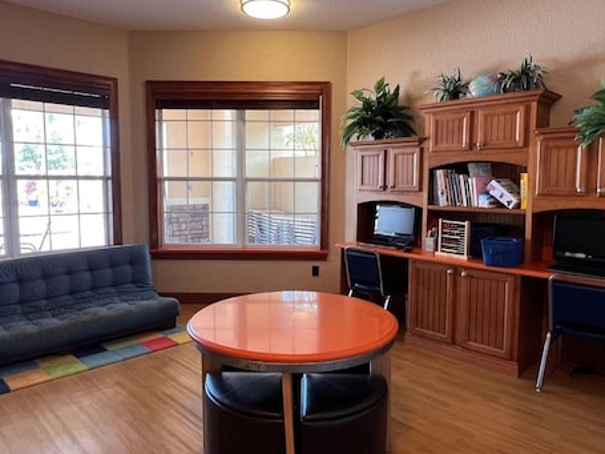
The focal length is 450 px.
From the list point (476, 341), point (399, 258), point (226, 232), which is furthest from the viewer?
point (226, 232)

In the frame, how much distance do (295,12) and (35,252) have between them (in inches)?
130

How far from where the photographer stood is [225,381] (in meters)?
2.15

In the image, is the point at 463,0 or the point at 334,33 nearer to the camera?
the point at 463,0

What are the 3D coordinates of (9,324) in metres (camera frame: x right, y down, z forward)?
(-2.19, 0.73, 3.42)

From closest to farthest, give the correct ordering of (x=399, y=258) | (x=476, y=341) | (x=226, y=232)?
(x=476, y=341) → (x=399, y=258) → (x=226, y=232)

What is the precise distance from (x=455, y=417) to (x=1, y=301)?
3466 mm

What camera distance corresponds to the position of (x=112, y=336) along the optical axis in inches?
149

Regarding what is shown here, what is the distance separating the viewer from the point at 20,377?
3146mm

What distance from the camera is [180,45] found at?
461 cm

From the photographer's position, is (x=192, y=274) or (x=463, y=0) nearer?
(x=463, y=0)

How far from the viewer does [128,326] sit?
3.77 meters

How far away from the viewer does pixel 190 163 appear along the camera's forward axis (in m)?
4.87

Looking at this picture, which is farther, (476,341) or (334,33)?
(334,33)

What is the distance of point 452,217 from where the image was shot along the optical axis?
388 cm

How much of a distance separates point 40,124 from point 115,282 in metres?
1.64

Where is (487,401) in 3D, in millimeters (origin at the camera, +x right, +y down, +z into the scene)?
(1152, 1083, 2819)

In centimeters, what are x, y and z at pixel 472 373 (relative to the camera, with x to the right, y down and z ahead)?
(121, 104, 322)

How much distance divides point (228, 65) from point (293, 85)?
71cm

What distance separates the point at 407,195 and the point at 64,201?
3283mm

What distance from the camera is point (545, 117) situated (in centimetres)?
323

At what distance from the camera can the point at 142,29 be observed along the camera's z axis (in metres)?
4.58

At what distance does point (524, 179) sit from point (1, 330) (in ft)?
12.8
